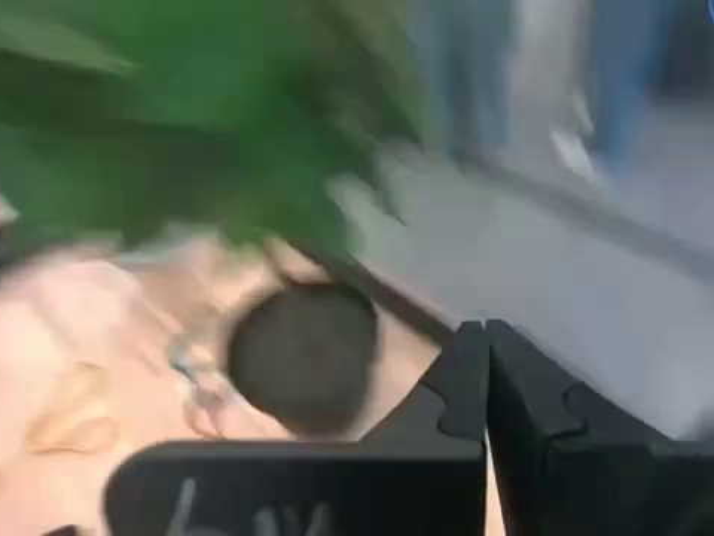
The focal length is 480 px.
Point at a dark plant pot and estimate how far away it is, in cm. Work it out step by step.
Location: (302, 343)
Endpoints: (228, 358), (375, 358)
Apparent span = 375 - 228 = 147 px
Physical span: about 10.7 cm
Depth = focal length * physical span / apparent span = 480 * 10.7 / 147 = 34.9 cm
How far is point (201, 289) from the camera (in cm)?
51.6
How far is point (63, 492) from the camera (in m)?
0.376
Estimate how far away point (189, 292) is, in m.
0.515
